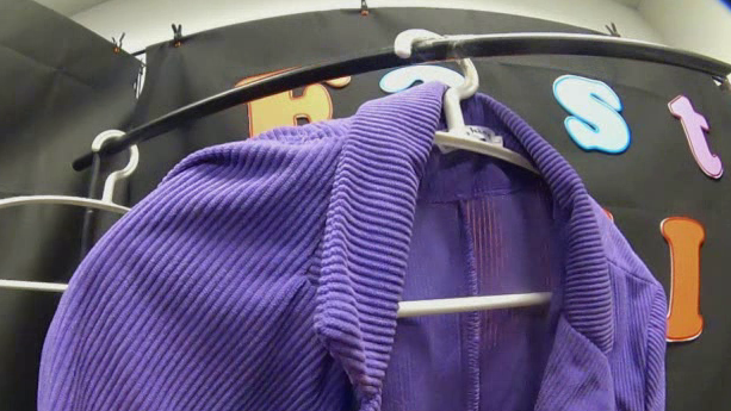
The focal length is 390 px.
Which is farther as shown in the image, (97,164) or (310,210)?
(97,164)

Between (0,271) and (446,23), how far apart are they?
44.95 inches

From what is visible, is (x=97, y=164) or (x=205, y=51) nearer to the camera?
(x=97, y=164)

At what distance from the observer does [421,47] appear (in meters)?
0.220

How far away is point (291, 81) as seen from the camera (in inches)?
10.11

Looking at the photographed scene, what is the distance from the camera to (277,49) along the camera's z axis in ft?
3.000

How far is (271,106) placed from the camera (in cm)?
84.6

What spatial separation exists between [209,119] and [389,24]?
53.4 centimetres

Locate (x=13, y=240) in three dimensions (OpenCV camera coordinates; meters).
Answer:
(-0.623, 0.026, 0.472)

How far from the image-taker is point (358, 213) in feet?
0.429

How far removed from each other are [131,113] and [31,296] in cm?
65.1

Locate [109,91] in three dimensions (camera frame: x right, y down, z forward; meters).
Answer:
(-0.651, -0.405, 0.832)

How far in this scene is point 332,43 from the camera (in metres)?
0.886

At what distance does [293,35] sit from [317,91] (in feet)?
0.842

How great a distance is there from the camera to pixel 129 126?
88.9 cm

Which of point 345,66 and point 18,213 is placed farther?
point 18,213

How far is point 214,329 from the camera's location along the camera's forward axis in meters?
0.115

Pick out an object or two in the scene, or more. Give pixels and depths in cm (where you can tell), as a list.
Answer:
- purple jacket (224, 334)
- dark rail (533, 47): 18.1 cm
